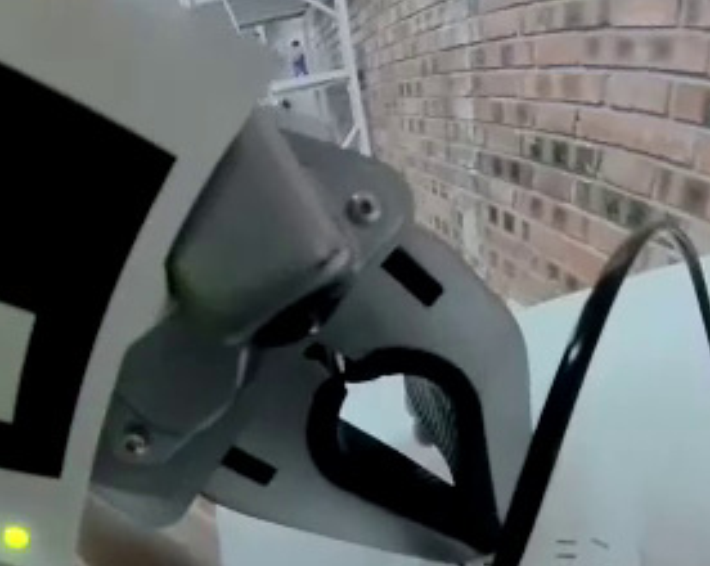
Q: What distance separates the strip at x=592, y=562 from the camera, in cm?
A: approx. 10.1 cm
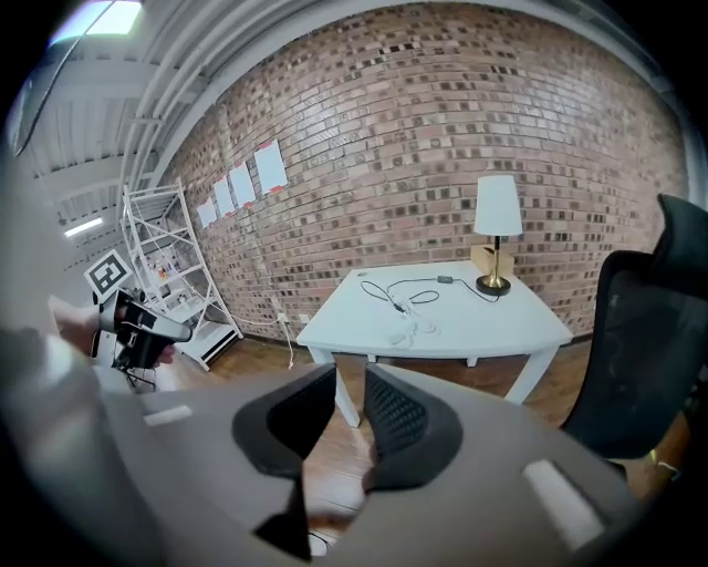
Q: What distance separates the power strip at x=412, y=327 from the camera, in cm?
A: approx. 41.3 cm
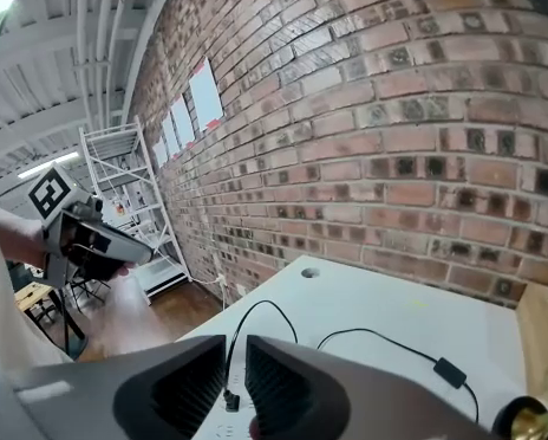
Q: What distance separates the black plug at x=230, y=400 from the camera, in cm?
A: approx. 17.9 cm
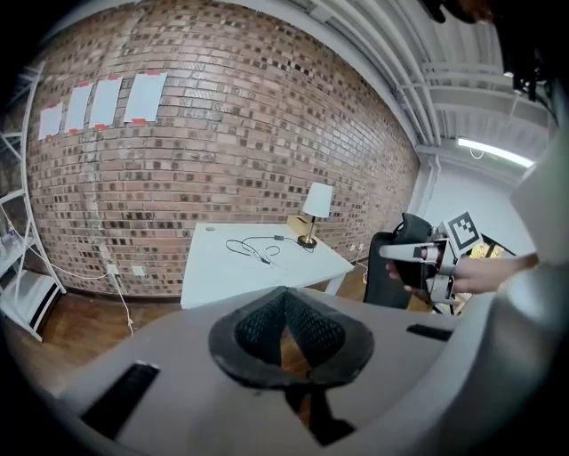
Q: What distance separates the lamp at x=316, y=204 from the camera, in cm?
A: approx. 71.6 cm
